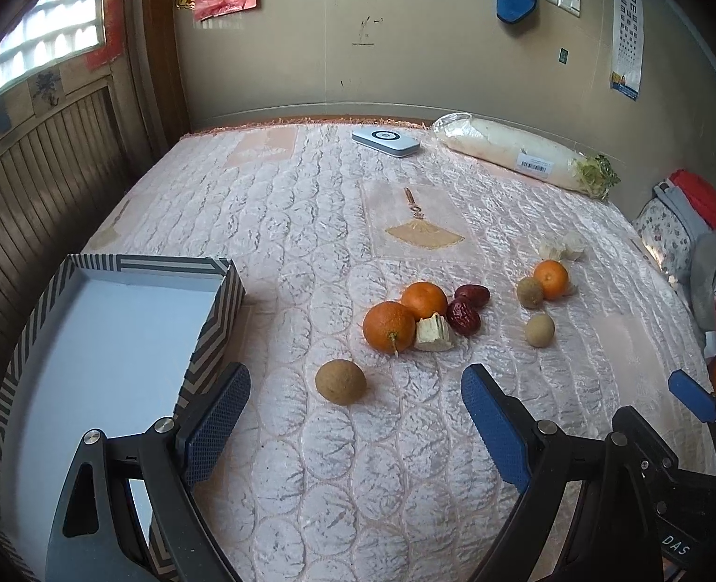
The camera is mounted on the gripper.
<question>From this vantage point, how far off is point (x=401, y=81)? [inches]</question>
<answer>22 inches</answer>
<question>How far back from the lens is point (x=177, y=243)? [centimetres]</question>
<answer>25 centimetres</answer>
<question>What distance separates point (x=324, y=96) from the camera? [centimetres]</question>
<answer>59 centimetres</answer>
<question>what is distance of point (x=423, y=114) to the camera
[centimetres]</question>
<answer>64 centimetres</answer>
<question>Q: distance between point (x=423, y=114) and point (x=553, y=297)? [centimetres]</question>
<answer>63 centimetres</answer>
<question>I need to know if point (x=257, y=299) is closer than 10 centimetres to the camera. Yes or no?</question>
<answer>No</answer>
